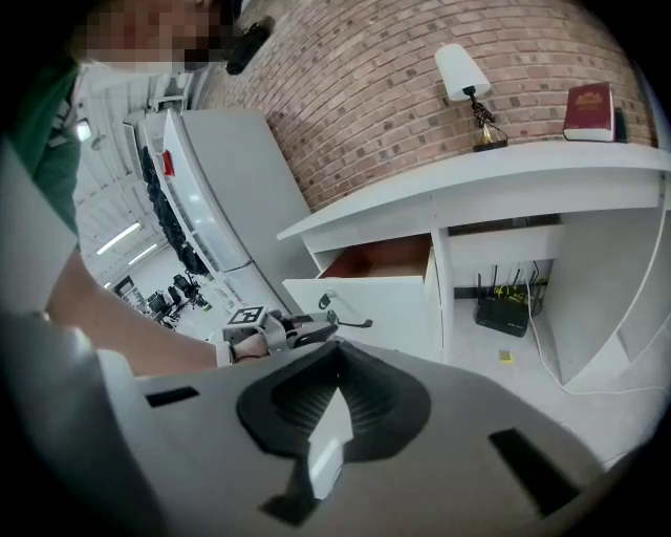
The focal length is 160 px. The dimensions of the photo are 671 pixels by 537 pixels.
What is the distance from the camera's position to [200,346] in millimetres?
154

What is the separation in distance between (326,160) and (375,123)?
332 millimetres

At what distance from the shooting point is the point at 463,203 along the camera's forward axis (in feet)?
0.616

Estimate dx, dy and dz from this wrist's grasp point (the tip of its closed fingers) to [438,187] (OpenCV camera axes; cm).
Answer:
(12.0, -14.0, 4.5)

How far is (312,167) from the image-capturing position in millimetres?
857

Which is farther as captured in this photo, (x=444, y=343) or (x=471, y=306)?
(x=471, y=306)

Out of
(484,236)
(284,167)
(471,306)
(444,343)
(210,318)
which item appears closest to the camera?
(444,343)

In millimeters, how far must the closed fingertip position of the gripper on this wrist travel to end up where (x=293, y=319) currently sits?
165

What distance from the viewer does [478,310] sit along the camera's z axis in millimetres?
636

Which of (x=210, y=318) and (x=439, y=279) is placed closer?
(x=439, y=279)

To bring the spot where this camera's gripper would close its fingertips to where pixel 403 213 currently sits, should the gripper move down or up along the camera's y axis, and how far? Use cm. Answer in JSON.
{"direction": "up", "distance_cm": 13.9}

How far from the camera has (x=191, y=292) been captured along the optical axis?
11.305 feet

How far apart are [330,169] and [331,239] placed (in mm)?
652

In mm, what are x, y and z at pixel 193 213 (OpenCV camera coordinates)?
(-790, -280, 666)

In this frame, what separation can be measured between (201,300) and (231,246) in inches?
146.18

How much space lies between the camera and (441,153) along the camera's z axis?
1.680 ft

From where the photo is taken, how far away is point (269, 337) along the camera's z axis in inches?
7.76

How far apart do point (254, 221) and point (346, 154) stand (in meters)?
0.571

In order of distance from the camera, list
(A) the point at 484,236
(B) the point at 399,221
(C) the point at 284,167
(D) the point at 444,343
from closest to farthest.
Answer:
(B) the point at 399,221 < (D) the point at 444,343 < (A) the point at 484,236 < (C) the point at 284,167

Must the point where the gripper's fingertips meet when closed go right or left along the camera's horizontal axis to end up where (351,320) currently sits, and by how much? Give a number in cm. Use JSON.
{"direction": "right", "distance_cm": 3.4}

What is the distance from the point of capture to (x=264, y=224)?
28.51 inches

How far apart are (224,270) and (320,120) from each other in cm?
102.1

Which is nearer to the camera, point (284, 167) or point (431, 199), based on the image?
point (431, 199)

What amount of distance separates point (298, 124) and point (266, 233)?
2.187ft

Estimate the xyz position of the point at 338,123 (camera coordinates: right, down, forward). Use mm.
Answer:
(-1, -706, 637)

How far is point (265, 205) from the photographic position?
73.1cm

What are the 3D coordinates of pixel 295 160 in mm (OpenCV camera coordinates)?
(-273, -658, 886)
